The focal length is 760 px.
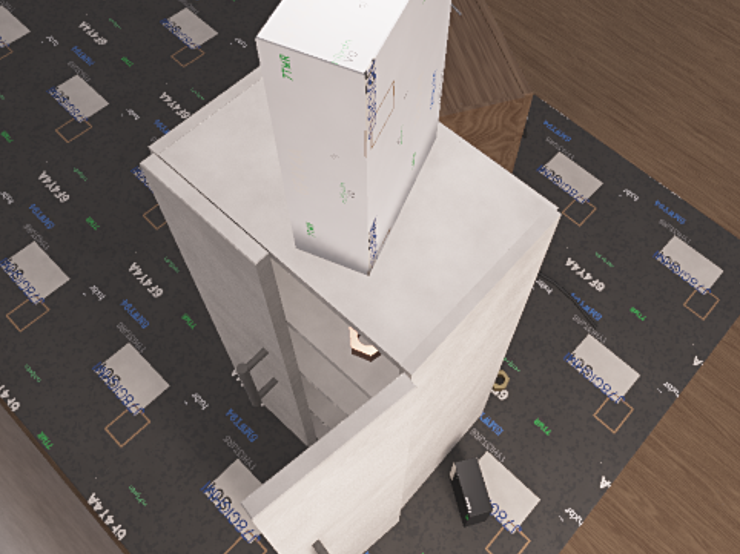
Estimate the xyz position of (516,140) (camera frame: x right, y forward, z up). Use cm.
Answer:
(21.8, 110.2, 20.2)

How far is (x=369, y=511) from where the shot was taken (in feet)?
2.574

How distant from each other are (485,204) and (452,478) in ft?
1.717

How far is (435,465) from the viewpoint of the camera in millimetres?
1017

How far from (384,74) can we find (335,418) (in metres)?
0.594

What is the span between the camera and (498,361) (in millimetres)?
854

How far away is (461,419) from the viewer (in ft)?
3.034

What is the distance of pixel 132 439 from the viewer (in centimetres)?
106.5

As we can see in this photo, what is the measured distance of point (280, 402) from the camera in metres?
0.960

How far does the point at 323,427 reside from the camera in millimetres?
1056

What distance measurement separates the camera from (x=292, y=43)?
377 mm

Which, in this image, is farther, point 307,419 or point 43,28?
point 43,28

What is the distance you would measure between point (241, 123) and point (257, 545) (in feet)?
1.952

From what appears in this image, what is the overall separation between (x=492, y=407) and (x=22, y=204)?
790 millimetres

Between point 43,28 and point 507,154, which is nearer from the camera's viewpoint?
point 507,154

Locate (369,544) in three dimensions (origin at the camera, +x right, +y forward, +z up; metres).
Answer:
(0.001, 0.970, -0.327)

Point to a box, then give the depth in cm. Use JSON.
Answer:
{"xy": [470, 491], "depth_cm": 94.8}

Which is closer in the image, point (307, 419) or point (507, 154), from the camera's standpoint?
point (307, 419)
